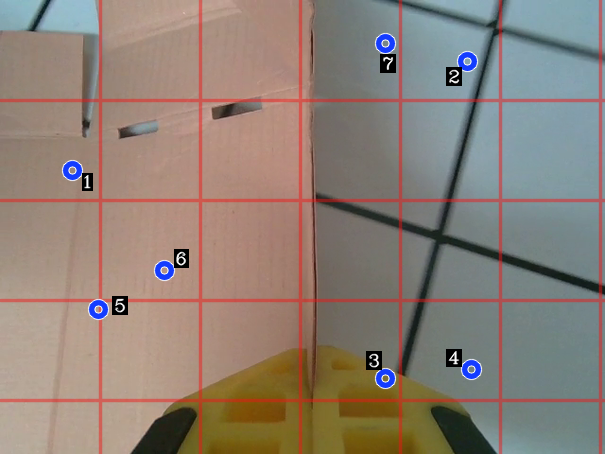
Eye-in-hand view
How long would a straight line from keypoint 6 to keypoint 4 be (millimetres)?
Best guess: 121 mm.
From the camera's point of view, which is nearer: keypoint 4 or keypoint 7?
Keypoint 4 is closer.
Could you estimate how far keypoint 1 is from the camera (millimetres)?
It's about 154 mm away.
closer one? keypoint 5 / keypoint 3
The closer one is keypoint 3.
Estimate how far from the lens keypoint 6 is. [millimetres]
Roughly 140 mm from the viewpoint.
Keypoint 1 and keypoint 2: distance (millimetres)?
approx 176 mm
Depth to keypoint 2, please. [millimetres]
163 mm.
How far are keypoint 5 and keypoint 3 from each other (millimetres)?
About 117 mm apart.
